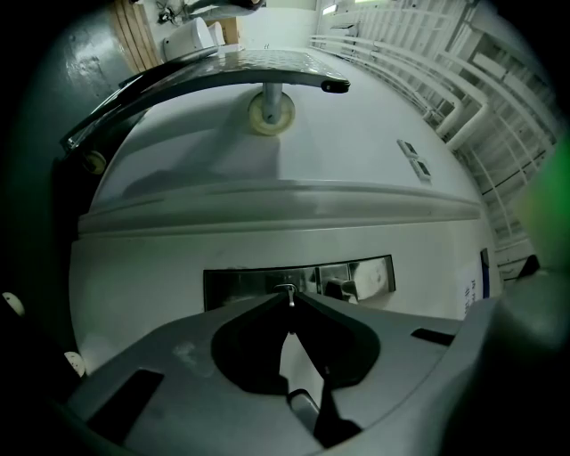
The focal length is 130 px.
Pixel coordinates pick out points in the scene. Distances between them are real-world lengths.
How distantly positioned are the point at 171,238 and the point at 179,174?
0.613 ft

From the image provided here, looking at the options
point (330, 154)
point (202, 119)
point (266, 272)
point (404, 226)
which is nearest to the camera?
point (266, 272)

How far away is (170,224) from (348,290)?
0.318 meters

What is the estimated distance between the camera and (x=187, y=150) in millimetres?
311

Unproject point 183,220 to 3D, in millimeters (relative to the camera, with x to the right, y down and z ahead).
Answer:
(-197, -11, 219)

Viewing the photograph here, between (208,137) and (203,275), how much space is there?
0.392 metres

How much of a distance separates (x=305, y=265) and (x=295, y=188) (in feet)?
0.488

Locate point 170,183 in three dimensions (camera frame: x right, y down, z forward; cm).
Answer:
(-29.0, -10.8, 26.7)

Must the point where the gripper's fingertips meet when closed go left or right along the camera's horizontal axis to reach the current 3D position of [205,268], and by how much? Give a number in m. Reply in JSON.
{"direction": "left", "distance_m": 0.134}

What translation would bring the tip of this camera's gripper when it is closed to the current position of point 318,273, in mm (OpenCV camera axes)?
(37, 14, 73)

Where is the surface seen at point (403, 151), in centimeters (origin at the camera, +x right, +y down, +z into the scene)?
(44.7, -28.5, 37.9)

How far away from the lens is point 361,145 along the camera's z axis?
0.353 metres

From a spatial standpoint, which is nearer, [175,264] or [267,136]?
[175,264]

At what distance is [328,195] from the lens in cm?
25.4

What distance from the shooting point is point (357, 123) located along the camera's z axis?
1.327ft

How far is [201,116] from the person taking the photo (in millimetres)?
380

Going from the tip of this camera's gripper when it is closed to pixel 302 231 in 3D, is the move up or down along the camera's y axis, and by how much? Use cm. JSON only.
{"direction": "up", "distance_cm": 4.6}

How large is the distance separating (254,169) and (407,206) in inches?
14.75

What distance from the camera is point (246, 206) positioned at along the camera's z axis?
0.774 feet

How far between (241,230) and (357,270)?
19.6 cm

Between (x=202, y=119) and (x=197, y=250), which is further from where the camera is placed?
(x=202, y=119)

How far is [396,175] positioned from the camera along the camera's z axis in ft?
1.058

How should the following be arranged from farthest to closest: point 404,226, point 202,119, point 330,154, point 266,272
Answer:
point 202,119, point 330,154, point 404,226, point 266,272

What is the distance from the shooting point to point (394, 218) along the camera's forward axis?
0.783ft

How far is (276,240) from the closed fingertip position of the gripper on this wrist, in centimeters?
10.4

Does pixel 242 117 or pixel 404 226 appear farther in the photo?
pixel 242 117

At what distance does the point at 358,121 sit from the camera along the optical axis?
41.1cm
